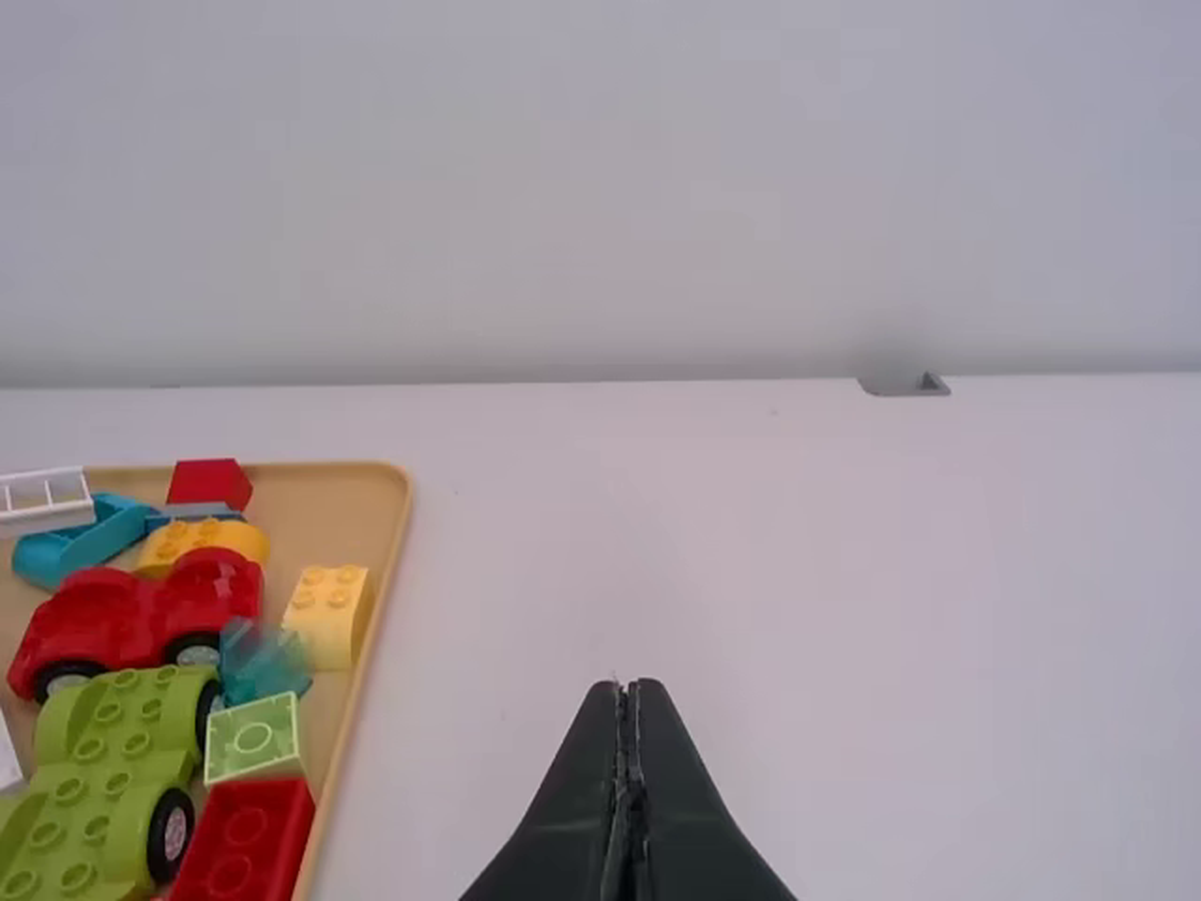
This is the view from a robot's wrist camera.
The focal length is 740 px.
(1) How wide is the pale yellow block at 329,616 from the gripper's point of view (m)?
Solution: 0.037
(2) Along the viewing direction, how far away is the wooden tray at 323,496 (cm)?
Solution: 43.7
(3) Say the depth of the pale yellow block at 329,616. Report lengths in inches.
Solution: 13.0
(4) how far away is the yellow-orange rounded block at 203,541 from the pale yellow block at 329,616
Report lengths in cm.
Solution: 9.1
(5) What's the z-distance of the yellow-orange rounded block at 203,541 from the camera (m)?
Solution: 0.367
